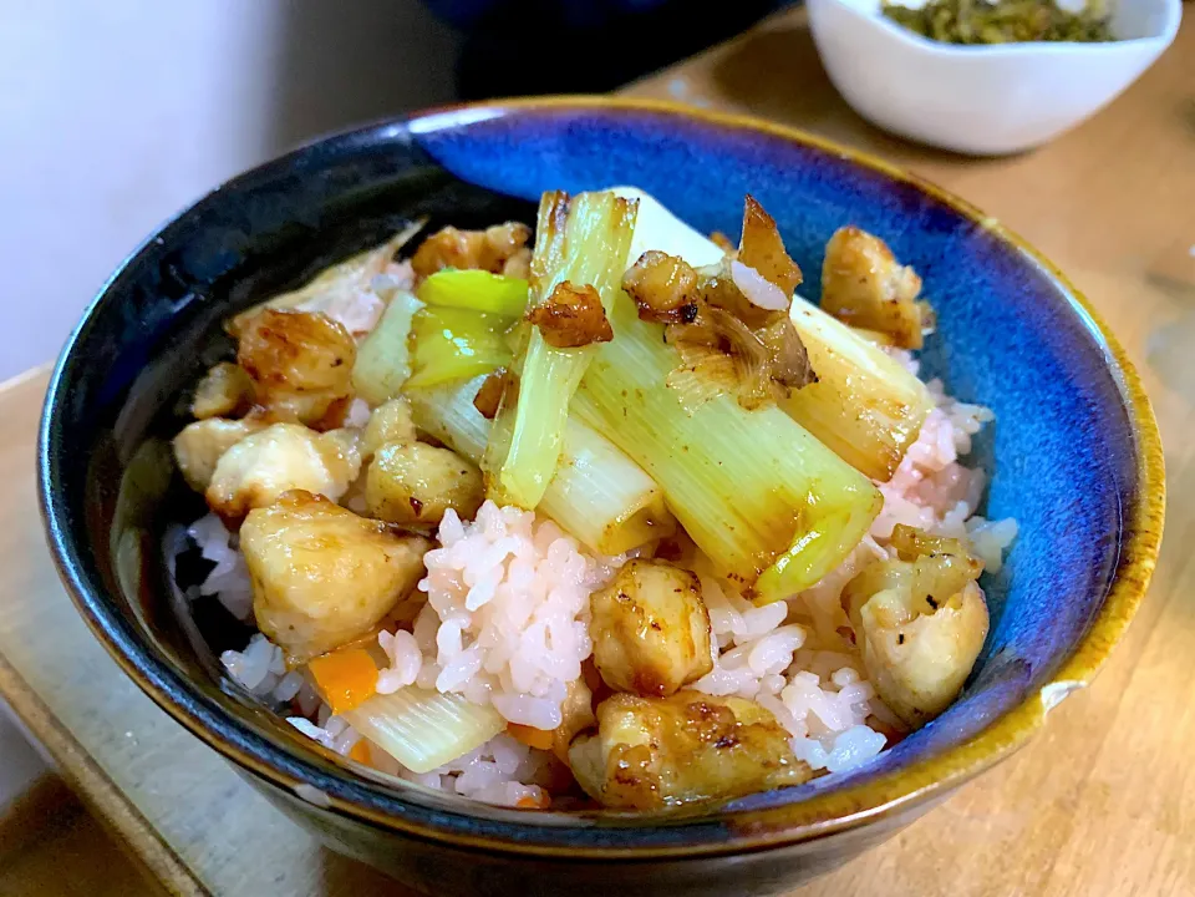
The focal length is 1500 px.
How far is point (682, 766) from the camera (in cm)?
21.0
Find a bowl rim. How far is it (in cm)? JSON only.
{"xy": [743, 820], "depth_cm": 18.8}
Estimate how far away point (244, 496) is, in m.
0.246
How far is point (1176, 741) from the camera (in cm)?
26.6
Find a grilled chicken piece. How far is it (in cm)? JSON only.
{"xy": [681, 751], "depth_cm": 21.0}
